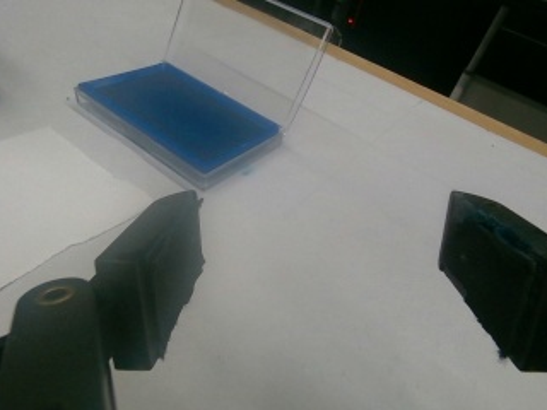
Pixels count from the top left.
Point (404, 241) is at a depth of 9.6 in.
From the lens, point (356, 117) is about 14.2 in away.
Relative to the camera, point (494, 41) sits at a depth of 54.6 in.
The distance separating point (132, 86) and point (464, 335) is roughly 11.3 in.
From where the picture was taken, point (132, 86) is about 11.7 in away.
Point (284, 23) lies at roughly 11.1 in from the camera.
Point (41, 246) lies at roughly 7.6 in from the camera.
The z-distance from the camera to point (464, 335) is 7.7 in.
